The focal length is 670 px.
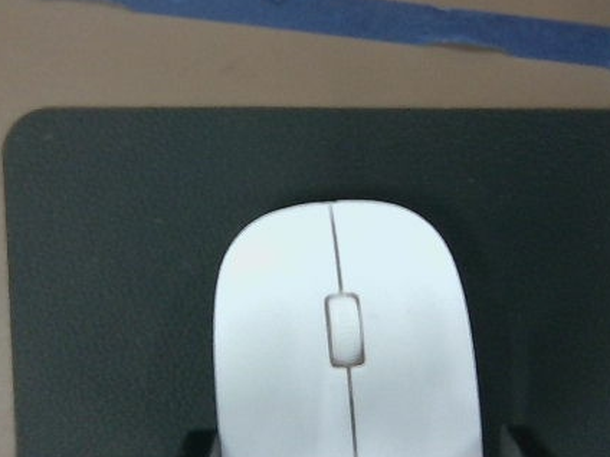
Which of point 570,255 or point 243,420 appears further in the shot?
point 570,255

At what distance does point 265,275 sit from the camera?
0.494ft

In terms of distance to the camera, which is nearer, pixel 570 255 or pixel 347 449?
pixel 347 449

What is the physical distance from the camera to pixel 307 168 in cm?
16.2

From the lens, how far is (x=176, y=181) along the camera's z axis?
160mm

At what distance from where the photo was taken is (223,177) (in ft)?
0.527

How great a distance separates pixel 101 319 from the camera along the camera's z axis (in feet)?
0.532

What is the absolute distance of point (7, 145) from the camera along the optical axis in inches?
6.15

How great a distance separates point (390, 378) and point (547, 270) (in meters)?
0.052

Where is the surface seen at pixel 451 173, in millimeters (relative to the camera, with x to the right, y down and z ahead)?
(36, -14, 164)

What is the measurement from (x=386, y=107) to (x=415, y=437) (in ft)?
0.253

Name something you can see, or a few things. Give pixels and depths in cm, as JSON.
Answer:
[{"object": "black mat", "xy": [76, 303], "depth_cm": 16.1}, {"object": "white mouse", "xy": [343, 303], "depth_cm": 14.9}]

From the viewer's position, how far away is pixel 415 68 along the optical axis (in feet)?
0.529

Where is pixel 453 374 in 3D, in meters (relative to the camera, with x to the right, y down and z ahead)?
(0.033, 0.033, 0.150)

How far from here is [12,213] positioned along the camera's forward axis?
15.8 centimetres

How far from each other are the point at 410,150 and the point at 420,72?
1.9 cm

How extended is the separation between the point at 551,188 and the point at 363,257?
0.174 ft
